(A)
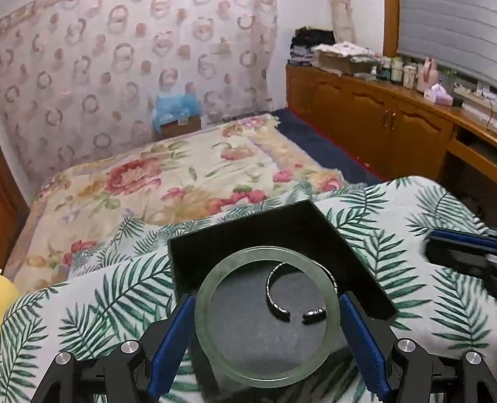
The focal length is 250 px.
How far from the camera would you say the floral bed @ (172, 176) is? Roughly 96.3 cm.
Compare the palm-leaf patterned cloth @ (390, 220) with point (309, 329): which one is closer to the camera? That would be point (309, 329).
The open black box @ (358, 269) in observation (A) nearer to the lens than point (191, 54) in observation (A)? yes
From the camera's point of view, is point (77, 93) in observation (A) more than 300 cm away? no
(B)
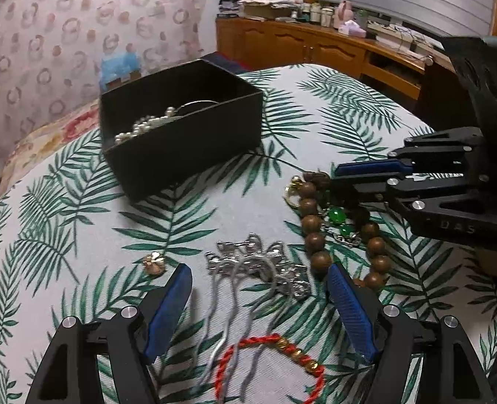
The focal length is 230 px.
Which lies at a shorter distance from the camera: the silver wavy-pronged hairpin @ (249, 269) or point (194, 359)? Point (194, 359) sits closer.
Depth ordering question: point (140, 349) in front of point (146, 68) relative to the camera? yes
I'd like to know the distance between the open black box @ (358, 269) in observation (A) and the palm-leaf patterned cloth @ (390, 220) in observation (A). It's about 14.3 cm.
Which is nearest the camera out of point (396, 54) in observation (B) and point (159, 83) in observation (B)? Point (159, 83) in observation (B) is closer.
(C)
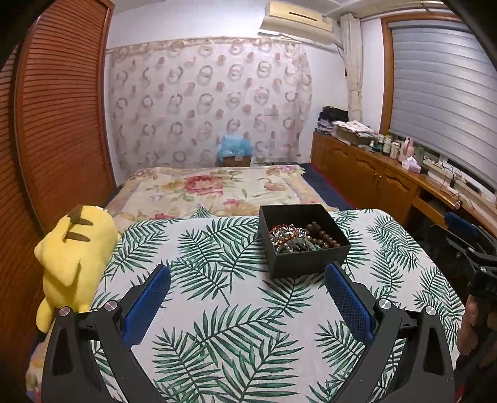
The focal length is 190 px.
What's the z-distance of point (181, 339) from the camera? Maybe 18.8 cm.
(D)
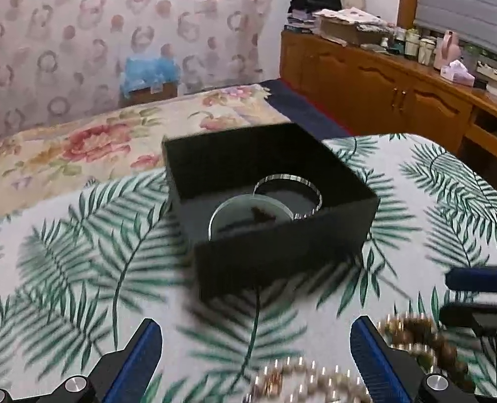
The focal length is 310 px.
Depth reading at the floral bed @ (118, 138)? Roughly 103.6 cm from the viewpoint.
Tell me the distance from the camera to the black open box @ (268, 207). That's 24.3 cm.
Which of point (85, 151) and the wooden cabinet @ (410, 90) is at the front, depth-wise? I'd say point (85, 151).
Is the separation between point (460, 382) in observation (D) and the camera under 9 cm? no
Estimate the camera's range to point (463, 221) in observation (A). It's roughly 25.3 cm from the lens.
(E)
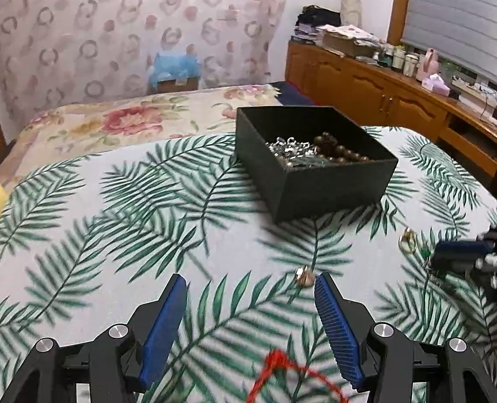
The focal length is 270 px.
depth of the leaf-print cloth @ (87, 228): Its depth is about 20.8 cm.
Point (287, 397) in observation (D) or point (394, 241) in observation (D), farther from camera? Point (394, 241) in observation (D) is further away.
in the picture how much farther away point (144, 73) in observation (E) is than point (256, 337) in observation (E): Around 160.9 cm, I think.
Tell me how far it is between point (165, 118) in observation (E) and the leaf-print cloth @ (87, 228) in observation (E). They're about 95.9 cm apart.
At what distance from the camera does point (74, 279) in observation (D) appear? It's roughly 20.2 cm from the lens.
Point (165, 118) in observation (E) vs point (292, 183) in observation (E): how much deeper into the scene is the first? Point (165, 118) in observation (E) sits 86.1 cm further back.
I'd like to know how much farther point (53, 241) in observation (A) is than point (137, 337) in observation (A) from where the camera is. Just about 49.8 cm.
